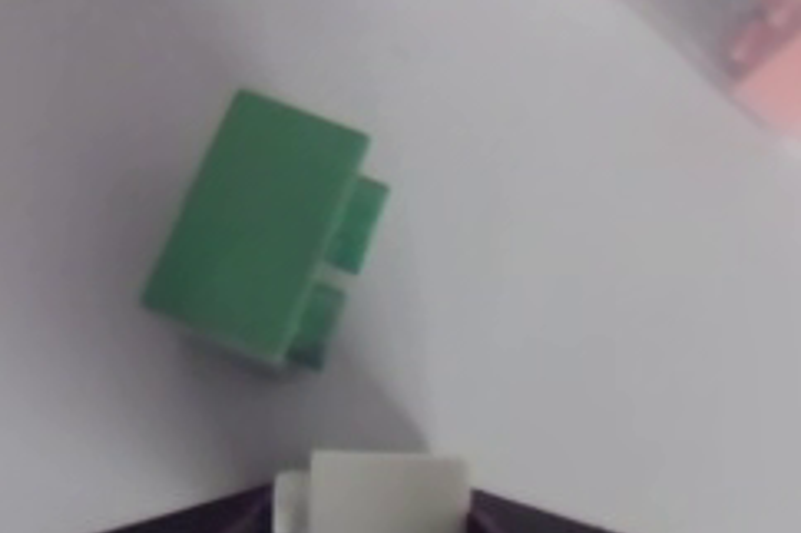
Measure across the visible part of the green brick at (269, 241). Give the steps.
Actual span ≈ 3.1 cm
Endpoints: (225, 343), (323, 119)
Apparent span = √((323 − 225)² + (343 − 119)²) = 244 px
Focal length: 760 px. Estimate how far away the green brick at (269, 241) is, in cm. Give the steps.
Depth = focal length × actual span / apparent span = 760 × 3.1 / 244 = 9.7 cm
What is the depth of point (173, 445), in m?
0.115
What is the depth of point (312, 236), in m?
0.091
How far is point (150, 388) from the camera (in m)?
0.117
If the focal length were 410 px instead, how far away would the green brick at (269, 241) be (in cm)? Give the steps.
Depth = focal length × actual span / apparent span = 410 × 3.1 / 244 = 5.2 cm
